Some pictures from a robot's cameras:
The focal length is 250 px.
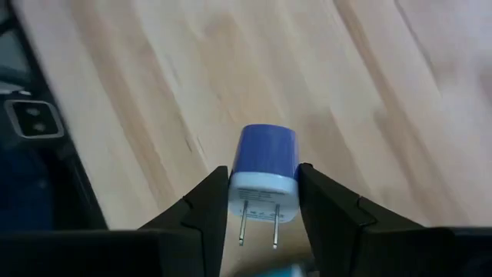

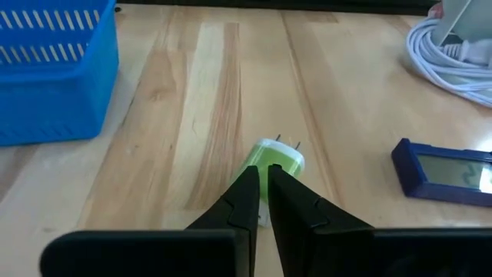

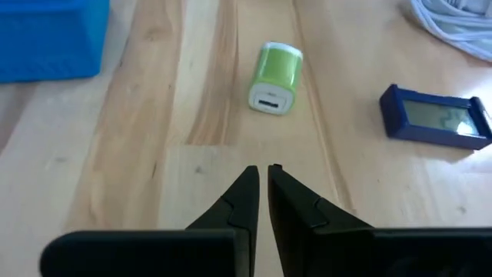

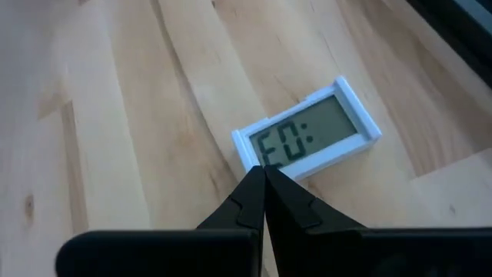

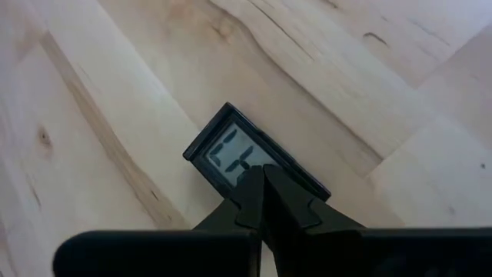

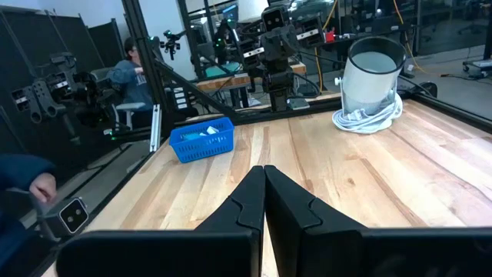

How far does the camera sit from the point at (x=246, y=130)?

28.2 in

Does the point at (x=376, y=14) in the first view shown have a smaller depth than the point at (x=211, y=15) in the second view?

Yes

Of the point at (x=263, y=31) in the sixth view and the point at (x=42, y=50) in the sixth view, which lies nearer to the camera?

The point at (x=263, y=31) in the sixth view

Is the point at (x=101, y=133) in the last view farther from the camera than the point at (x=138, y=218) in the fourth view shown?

Yes

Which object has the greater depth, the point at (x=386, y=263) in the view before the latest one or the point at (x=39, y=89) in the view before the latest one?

The point at (x=39, y=89) in the view before the latest one

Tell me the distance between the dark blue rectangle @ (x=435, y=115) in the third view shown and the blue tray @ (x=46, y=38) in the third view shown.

9.2 in

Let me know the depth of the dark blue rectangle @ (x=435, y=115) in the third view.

6.3 in

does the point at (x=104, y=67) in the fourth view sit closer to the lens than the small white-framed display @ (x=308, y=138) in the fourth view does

No

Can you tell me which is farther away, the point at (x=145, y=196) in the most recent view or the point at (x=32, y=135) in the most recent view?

The point at (x=32, y=135) in the most recent view

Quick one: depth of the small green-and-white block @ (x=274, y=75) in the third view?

5.8 in

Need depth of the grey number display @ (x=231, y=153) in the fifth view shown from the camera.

4.7 in

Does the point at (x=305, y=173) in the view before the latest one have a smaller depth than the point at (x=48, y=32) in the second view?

Yes

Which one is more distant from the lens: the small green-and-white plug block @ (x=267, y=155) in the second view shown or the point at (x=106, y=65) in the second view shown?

The point at (x=106, y=65) in the second view shown

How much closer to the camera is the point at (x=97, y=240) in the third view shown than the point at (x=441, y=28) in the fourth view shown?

3.5 in

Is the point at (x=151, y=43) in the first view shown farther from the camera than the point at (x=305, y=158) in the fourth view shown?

Yes

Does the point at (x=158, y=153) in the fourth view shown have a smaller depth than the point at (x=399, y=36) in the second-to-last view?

No

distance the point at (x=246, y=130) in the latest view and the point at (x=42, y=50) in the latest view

114.5 in

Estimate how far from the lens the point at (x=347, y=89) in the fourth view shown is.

4.6 in

